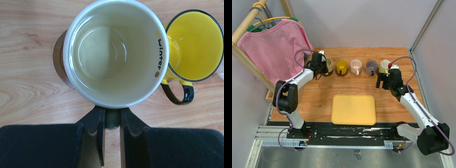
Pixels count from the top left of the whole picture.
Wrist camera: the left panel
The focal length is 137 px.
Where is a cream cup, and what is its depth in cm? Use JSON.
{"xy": [115, 52], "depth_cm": 14.8}
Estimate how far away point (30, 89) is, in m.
0.215
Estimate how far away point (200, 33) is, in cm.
19.0
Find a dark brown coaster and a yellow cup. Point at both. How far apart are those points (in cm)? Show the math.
Dark brown coaster: at (58, 58), depth ≈ 21.2 cm
Yellow cup: at (196, 45), depth ≈ 20.5 cm
Offset in the image plane ≈ 21.2 cm
Depth offset = 21.2 - 20.5 = 0.7 cm
Distance = √(offset in the image plane² + depth offset²) = √(21.2² + 0.7²) = 21.2 cm
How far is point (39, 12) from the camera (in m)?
0.212
